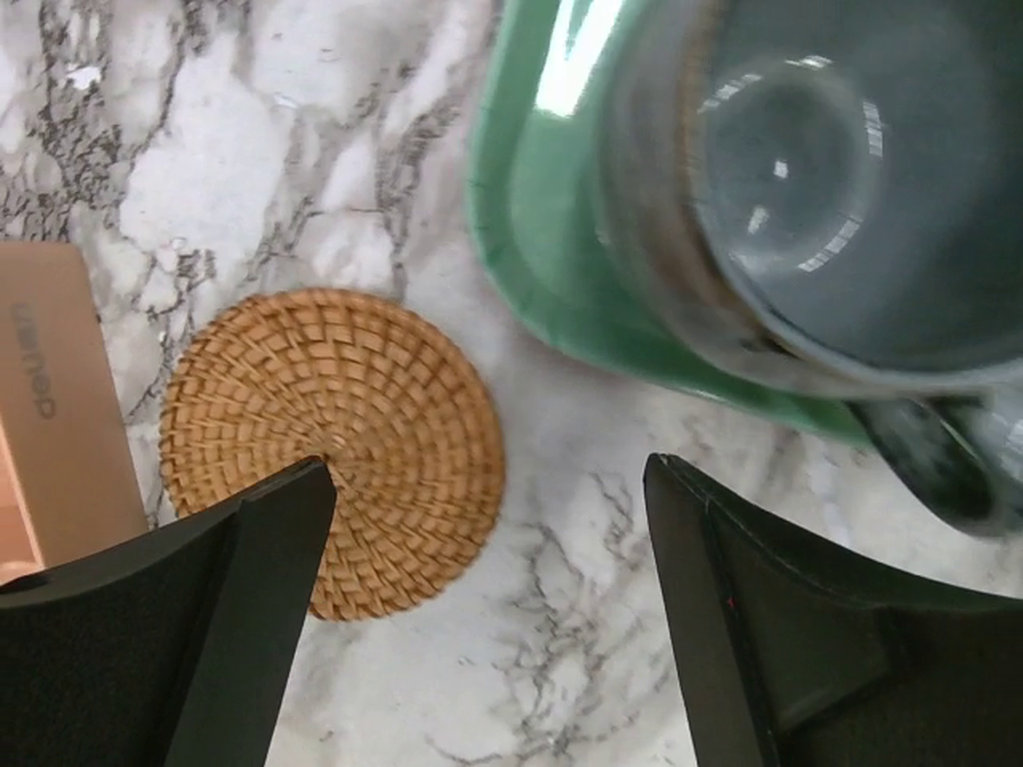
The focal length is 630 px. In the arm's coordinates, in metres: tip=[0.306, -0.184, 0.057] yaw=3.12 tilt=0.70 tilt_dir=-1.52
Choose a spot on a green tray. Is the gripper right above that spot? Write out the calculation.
Green tray: at (531, 216)
Spot straight below the gripper: (500, 430)
Gap right in the picture ≈ 0.010 m
Gap up in the picture ≈ 0.061 m
Picture right, in the arm's axes = (cos(yaw), sin(yaw)) = (cos(3.12), sin(3.12)) = (-1.000, 0.022)
Picture up, in the arm's axes = (-sin(yaw), cos(yaw)) = (-0.022, -1.000)
Move = gap right * picture right + gap up * picture up = 0.010 * (-1.000, 0.022) + 0.061 * (-0.022, -1.000) = (-0.011, -0.061) m
Target = tip + move = (0.306, -0.184) + (-0.011, -0.061) = (0.295, -0.245) m
Length of the move = sqrt((-0.011)^2 + (-0.061)^2) = 0.062 m
Lined up (within 0.02 m)? 0.062 >= 0.02, so no
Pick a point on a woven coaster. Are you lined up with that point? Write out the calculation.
Woven coaster: at (339, 376)
Spot straight below the gripper: (500, 430)
Gap right in the picture ≈ -0.047 m
Gap up in the picture ≈ 0.016 m
Picture right, in the arm's axes = (cos(yaw), sin(yaw)) = (cos(3.12), sin(3.12)) = (-1.000, 0.022)
Picture up, in the arm's axes = (-sin(yaw), cos(yaw)) = (-0.022, -1.000)
Move = gap right * picture right + gap up * picture up = -0.047 * (-1.000, 0.022) + 0.016 * (-0.022, -1.000) = (0.047, -0.017) m
Target = tip + move = (0.306, -0.184) + (0.047, -0.017) = (0.353, -0.201) m
Length of the move = sqrt(0.047^2 + (-0.017)^2) = 0.050 m
Lined up (within 0.02 m)? 0.050 >= 0.02, so no
